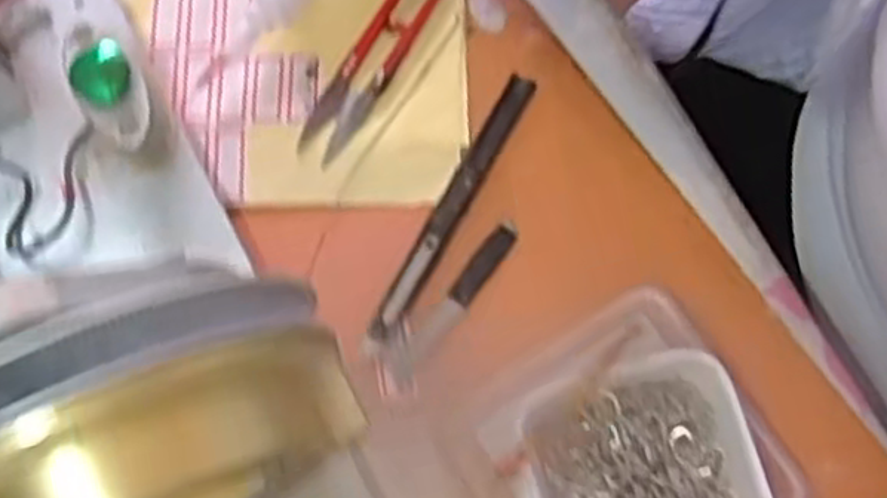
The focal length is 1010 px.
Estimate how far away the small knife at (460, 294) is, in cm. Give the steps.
Edge pixels: (516, 230), (389, 373)
Real size across the line of sight ≈ 7.9 cm
Size in the image = √((516 - 389)² + (373 - 230)²) = 191 px
Depth = focal length · real size / size in the image = 1010 · 7.9 / 191 = 41.8 cm
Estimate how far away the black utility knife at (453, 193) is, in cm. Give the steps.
Edge pixels: (525, 77), (375, 343)
Real size across the line of sight ≈ 12.6 cm
Size in the image = √((525 - 375)² + (343 - 77)²) = 305 px
Depth = focal length · real size / size in the image = 1010 · 12.6 / 305 = 41.7 cm
